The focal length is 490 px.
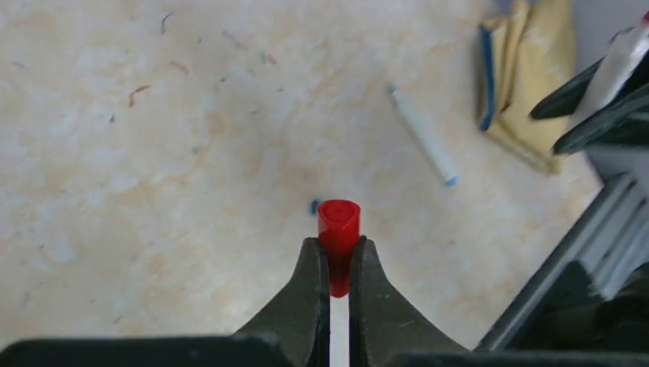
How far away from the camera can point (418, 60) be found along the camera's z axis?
501 mm

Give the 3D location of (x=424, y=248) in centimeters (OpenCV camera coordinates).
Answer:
(9.0, 5.8, 43.1)

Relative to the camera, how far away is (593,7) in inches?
23.61

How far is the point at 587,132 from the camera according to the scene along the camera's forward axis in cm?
22.5

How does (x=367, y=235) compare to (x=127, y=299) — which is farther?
(x=367, y=235)

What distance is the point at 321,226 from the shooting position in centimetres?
13.7

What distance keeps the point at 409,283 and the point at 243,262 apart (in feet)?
0.487

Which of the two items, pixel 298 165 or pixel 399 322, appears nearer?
pixel 399 322

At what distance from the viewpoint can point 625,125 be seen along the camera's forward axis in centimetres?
23.3

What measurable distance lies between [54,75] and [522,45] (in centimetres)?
46.4

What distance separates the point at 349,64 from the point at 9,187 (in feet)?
0.942

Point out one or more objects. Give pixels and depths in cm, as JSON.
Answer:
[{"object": "red cap", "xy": [339, 225], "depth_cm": 13.4}]

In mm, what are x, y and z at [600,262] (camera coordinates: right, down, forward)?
(324, 92, 554)

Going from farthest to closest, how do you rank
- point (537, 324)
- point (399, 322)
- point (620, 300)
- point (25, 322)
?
point (537, 324)
point (620, 300)
point (25, 322)
point (399, 322)

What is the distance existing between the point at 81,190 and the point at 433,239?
0.288 m

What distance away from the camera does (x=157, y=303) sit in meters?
0.307

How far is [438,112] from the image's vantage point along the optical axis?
1.615ft

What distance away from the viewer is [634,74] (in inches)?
8.65
